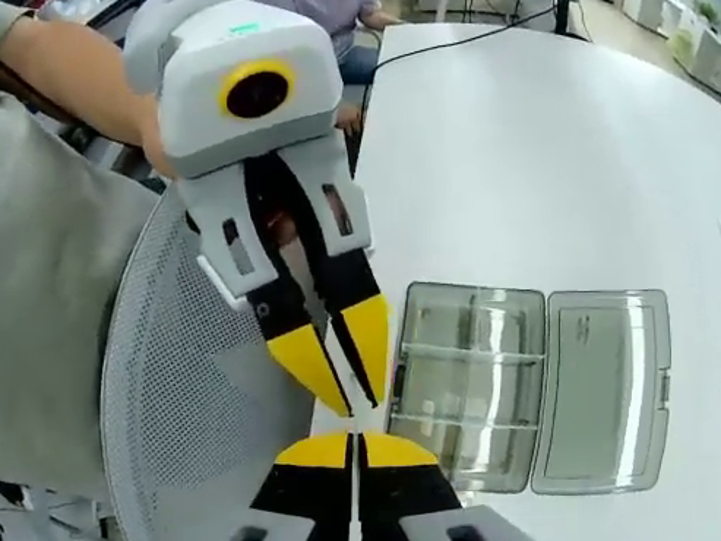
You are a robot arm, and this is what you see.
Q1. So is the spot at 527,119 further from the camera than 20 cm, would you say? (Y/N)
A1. Y

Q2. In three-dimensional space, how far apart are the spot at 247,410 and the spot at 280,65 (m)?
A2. Approximately 0.272 m

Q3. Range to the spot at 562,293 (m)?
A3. Approximately 0.217 m

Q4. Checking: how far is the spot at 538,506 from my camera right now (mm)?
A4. Approximately 183 mm

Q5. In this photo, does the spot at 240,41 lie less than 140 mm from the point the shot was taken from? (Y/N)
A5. Y

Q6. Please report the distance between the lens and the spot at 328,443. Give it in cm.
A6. Approximately 9.0 cm

